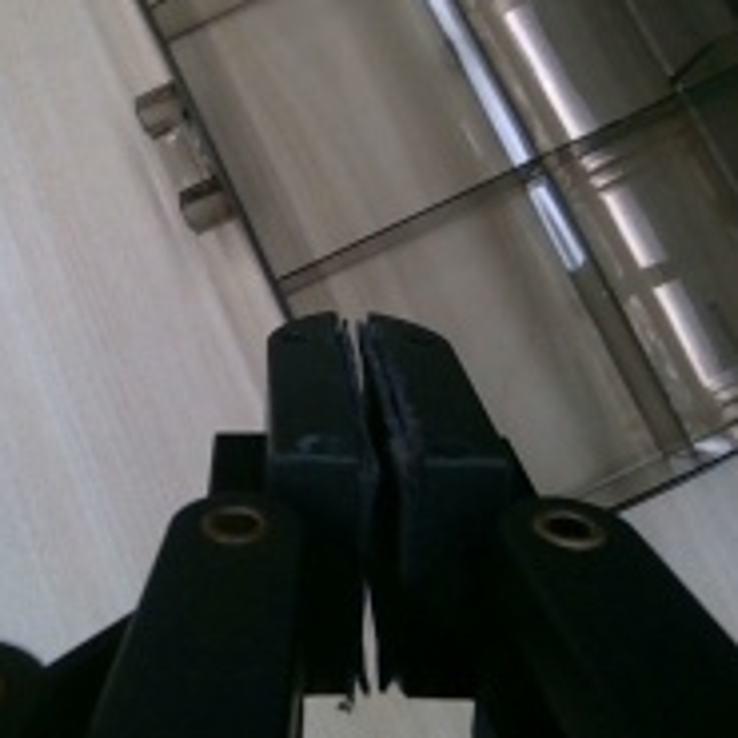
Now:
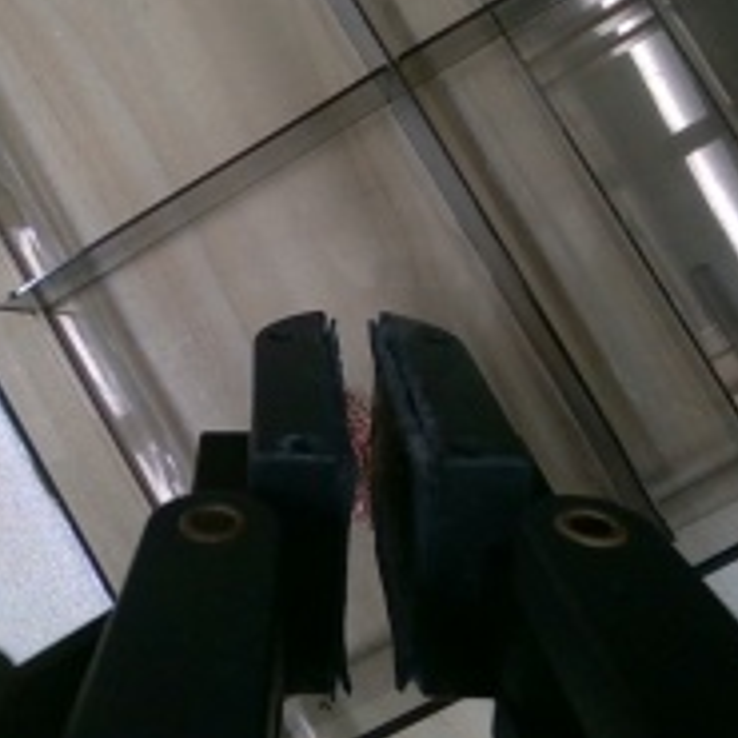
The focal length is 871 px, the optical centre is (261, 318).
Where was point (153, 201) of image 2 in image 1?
[362, 233]
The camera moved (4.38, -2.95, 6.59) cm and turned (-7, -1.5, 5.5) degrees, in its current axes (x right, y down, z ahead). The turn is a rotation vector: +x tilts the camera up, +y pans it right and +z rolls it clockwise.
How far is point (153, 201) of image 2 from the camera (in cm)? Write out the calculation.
Match in image 1: (362, 233)
Lens distortion: small
Without the rotation = (362, 233) rotated by (7, 1.5, -5.5) degrees = (373, 113)
Parallax in x = 373 - 153 = 220 px
Pixels from centre = 373 - 261 = 112 px
Depth = (focal length · move right - pixels from centre · move ahead) / parallax = (871 · 4.38 - 112 · 6.59) / 220 = (3814.98 - 738.08) / 220 = 3076.9 / 220 = 14.0 cm
